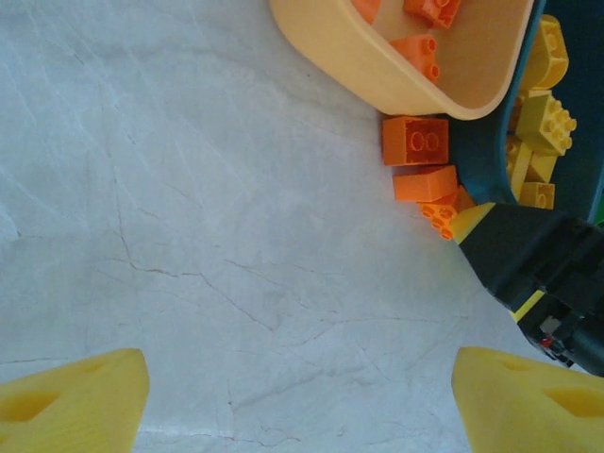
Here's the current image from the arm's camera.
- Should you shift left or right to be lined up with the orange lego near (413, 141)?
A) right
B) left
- A
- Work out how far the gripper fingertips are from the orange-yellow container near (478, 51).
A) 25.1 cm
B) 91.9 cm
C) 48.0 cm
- A
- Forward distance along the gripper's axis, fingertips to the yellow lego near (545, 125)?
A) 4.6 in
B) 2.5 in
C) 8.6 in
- C
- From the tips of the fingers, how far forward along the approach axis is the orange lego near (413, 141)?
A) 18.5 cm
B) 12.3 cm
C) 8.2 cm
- A
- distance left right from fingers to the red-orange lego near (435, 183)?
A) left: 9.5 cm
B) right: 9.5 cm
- B
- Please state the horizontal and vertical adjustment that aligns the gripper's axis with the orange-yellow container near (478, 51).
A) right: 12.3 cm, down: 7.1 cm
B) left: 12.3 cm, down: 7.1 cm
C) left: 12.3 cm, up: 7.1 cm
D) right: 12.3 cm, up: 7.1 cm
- D
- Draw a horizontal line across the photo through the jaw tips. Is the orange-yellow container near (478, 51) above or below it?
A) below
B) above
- B
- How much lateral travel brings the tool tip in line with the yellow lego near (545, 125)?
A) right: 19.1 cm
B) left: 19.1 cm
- A
